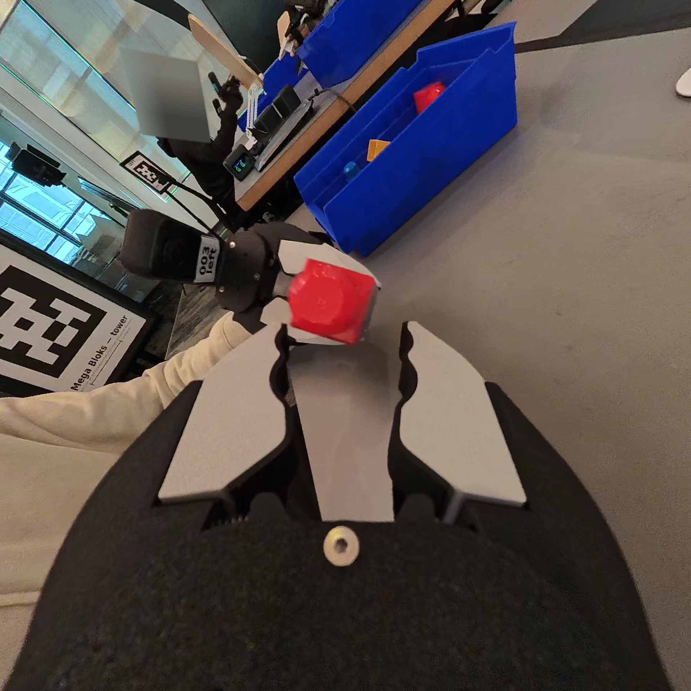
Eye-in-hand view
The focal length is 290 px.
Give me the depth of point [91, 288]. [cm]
58.8
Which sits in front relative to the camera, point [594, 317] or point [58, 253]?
point [594, 317]
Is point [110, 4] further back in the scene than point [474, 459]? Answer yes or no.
yes
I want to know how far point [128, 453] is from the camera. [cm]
6.8
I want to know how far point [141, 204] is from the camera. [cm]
411.3
